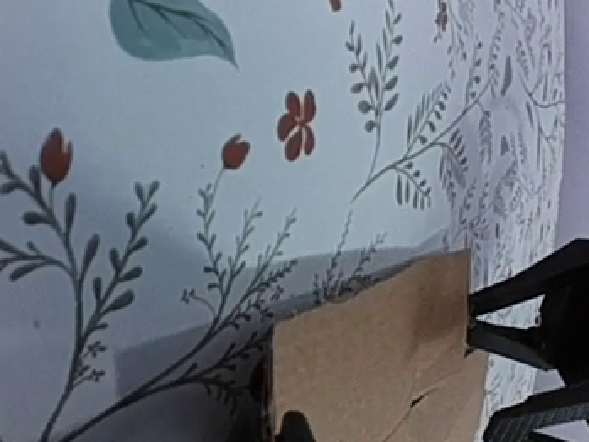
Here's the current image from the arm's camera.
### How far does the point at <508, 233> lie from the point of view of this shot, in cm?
34.7 centimetres

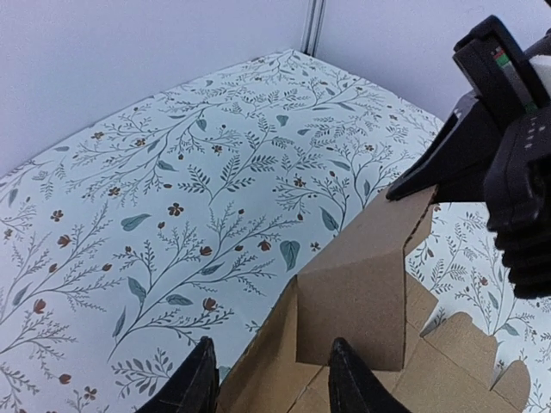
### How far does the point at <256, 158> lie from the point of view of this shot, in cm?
36.0 centimetres

